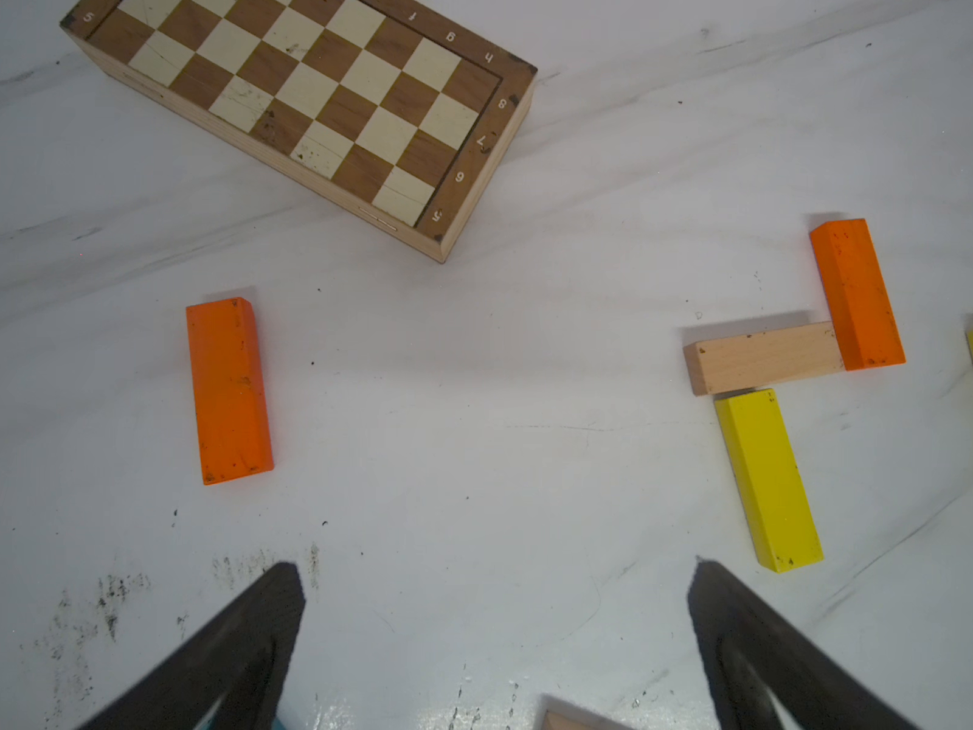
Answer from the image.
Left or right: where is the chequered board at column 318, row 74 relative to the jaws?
Left, no doubt.

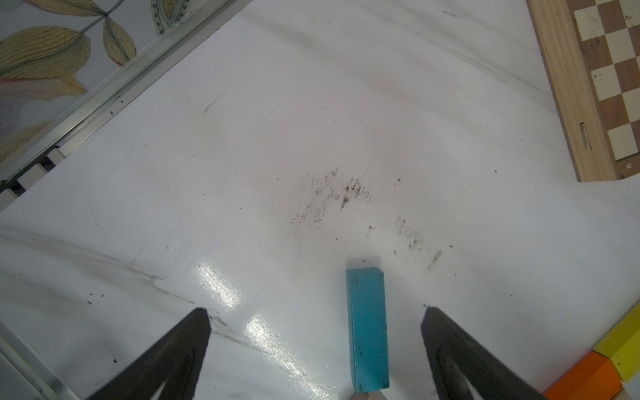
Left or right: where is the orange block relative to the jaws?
Right, no doubt.

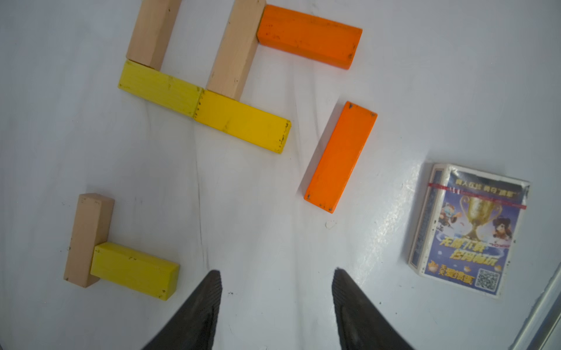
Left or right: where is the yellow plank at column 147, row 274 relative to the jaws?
Left, no doubt.

